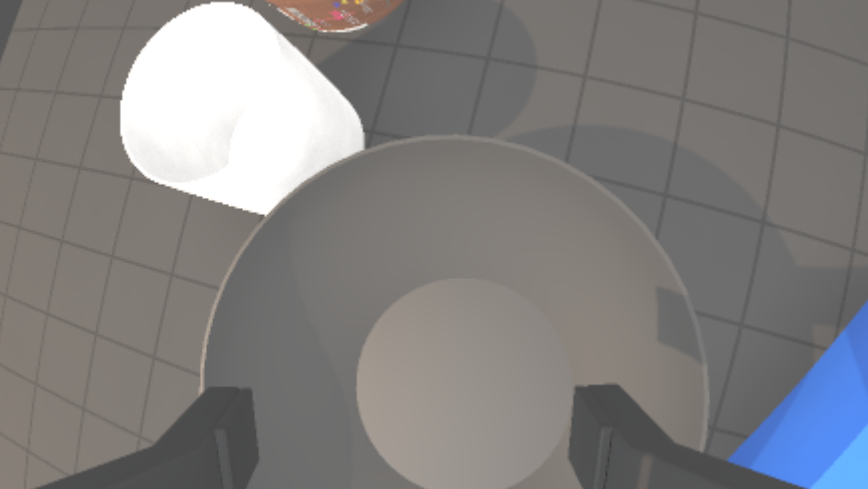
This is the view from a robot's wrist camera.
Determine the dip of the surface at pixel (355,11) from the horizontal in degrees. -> 83 deg
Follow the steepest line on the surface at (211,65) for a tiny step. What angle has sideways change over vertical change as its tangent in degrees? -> 1 deg
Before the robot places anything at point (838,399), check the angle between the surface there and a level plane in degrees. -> 90 deg
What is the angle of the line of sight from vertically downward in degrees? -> 15 deg
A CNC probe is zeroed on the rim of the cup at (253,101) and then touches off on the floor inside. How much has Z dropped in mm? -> 77 millimeters
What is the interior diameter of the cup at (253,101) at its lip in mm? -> 66 millimeters
